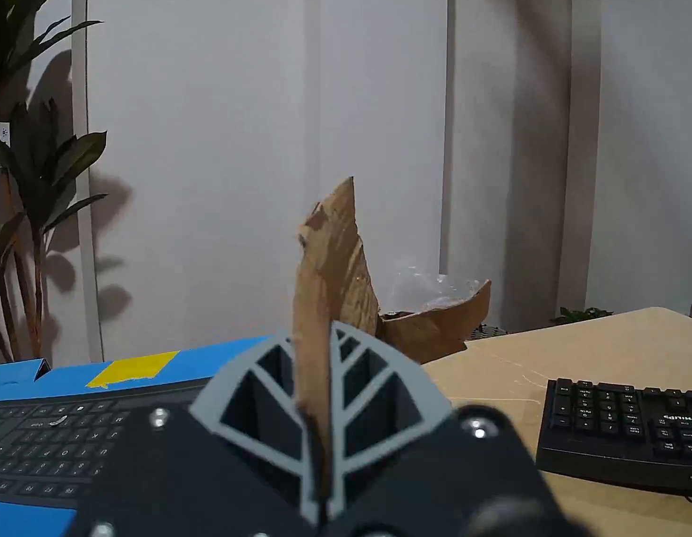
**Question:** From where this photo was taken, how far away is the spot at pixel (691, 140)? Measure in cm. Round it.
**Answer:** Close to 215cm.

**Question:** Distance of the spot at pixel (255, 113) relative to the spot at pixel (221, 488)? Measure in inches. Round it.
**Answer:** 67in or so.

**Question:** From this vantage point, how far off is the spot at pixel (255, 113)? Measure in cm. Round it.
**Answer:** About 163cm from the camera.

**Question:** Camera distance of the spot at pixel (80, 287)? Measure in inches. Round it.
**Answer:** It's about 57in away.

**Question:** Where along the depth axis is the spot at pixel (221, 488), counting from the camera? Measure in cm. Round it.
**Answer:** Roughly 7cm.

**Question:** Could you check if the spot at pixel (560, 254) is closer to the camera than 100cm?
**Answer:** Nope.

